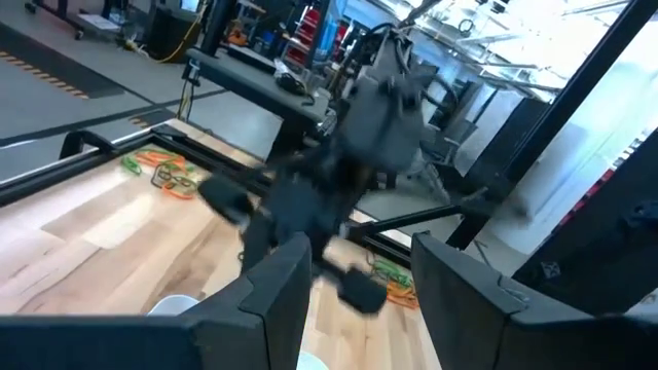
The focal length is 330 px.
For the log: distance between the point at [313, 71] and the point at [235, 48]? Give it in centimeters. Answer in a sentence.
The straight-line distance between the point at [313, 71] and the point at [235, 48] is 29 cm.
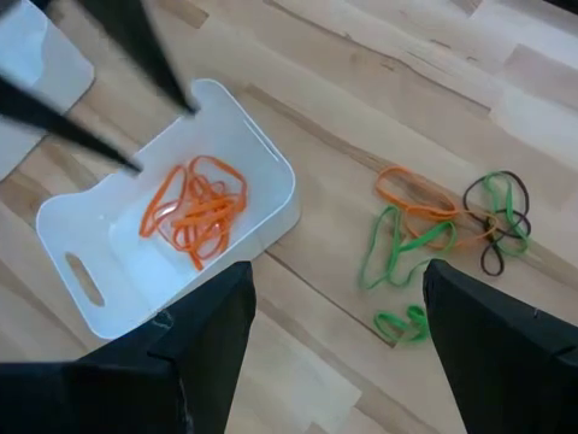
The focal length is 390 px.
For the log: distance between the point at [359, 412] and the point at [352, 31]? Give it in centimeters. Answer in a sentence.
The straight-line distance between the point at [359, 412] and the point at [352, 31] is 36 cm.
